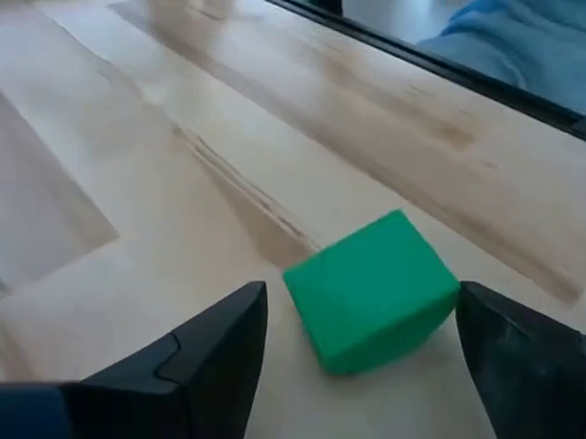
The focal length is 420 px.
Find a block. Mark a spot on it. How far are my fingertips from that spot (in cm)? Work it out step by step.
Where the fingertips would meet: at (367, 303), depth: about 11.0 cm
Block: at (367, 289), depth: about 10.3 cm
Ahead = object depth - fingertip depth = 10.3 - 11.0 = -0.7 cm
Right of the fingertips: about -0.1 cm
Down from the fingertips: about -0.4 cm
Straight-line distance = sqrt(ahead^2 + right^2 + down^2) = sqrt((-0.7)^2 + (-0.1)^2 + (-0.4)^2) = 0.8 cm
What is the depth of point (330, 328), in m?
0.099
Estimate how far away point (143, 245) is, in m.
0.138
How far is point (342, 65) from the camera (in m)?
0.235
